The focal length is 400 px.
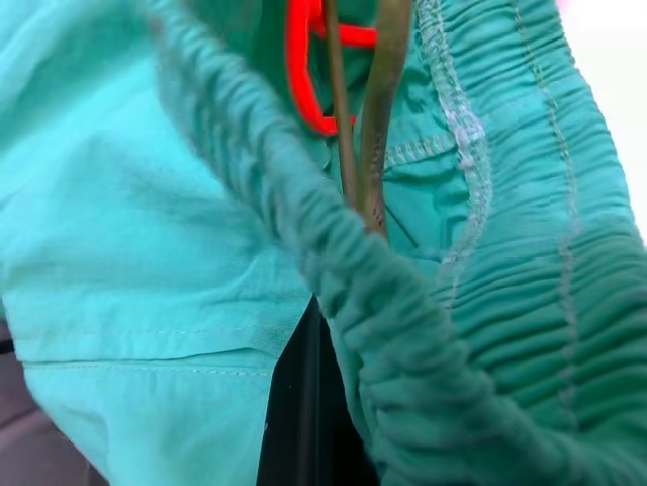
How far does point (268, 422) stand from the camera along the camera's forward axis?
0.208ft

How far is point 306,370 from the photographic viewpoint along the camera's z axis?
66 millimetres

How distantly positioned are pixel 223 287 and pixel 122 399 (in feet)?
0.133

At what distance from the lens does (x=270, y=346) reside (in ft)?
0.333

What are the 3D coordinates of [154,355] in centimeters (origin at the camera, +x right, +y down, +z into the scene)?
(-4.5, 3.1, 10.8)

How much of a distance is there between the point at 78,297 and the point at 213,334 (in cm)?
4.2

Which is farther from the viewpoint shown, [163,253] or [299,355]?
[163,253]

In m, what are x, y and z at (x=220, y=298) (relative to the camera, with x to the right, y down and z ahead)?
(-0.026, 0.015, 0.108)

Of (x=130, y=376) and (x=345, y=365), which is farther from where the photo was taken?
(x=130, y=376)

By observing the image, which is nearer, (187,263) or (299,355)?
(299,355)

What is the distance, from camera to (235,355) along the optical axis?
104mm

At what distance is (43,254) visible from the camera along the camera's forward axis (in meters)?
0.109

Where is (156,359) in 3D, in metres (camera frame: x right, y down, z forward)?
(-0.044, 0.032, 0.107)

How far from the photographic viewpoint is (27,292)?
11.1 cm

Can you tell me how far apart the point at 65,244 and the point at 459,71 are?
123mm

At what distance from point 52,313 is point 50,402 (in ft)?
0.084

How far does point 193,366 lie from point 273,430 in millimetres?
51

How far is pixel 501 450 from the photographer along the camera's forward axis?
74 millimetres

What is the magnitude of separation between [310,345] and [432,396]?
0.90 inches

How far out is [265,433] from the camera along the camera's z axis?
63 mm

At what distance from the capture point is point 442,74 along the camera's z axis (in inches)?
4.65
